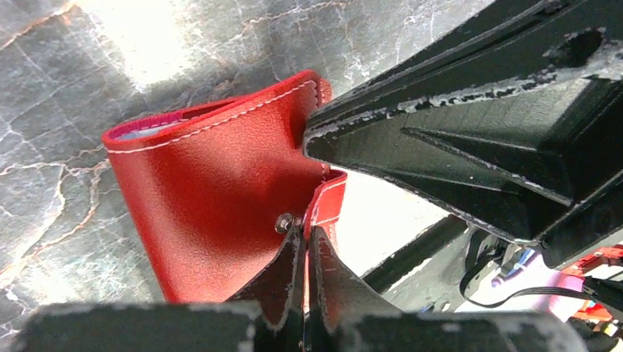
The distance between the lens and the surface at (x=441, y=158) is 12.0 cm.
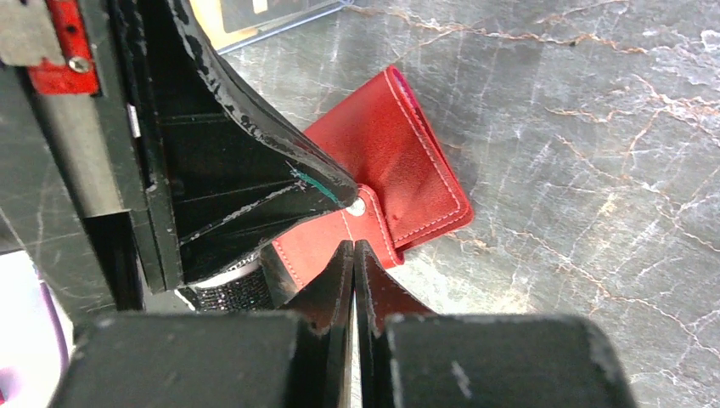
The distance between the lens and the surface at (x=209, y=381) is 3.1 cm.
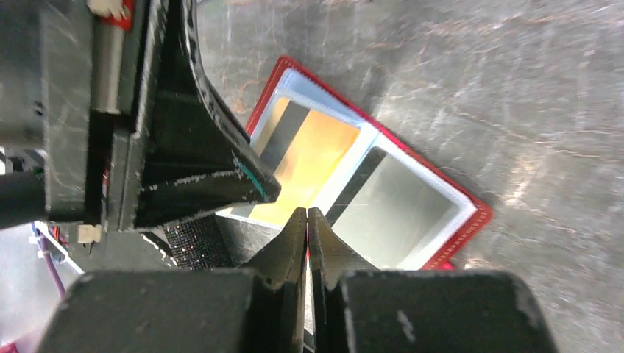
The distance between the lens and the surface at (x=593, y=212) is 15.0 cm.
